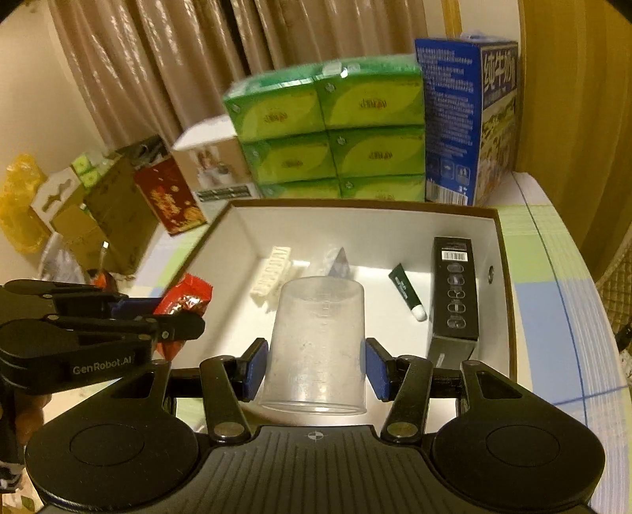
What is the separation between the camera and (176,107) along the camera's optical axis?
3.967 feet

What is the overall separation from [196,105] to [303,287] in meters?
1.511

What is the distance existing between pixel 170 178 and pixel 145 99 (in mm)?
1157

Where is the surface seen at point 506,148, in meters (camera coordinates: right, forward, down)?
(0.361, 0.432, -0.235)

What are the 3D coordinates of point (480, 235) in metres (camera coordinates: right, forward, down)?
(0.189, 0.296, -0.043)

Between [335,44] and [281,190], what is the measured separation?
1.001 meters

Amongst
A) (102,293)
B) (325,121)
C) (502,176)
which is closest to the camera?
(102,293)

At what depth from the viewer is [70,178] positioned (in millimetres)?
1038

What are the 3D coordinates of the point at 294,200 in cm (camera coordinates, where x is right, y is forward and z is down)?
(-2.6, 35.7, -9.0)

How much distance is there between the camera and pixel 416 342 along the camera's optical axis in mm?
323

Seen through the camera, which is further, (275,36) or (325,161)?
(275,36)

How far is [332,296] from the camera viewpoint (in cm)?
14.1

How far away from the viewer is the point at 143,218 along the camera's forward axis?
1.194 m

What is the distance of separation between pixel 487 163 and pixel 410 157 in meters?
0.133

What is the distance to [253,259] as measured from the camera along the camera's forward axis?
1.515ft

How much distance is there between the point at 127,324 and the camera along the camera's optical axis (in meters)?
0.138

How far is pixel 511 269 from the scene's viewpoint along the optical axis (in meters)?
0.353

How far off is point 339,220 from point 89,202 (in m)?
1.014

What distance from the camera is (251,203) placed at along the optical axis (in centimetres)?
38.3

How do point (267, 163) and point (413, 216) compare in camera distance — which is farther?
point (267, 163)

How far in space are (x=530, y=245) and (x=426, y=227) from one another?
0.698 feet

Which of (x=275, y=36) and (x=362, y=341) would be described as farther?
(x=275, y=36)

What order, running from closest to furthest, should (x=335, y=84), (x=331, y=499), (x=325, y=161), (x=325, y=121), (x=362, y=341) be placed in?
(x=331, y=499) < (x=362, y=341) < (x=335, y=84) < (x=325, y=121) < (x=325, y=161)
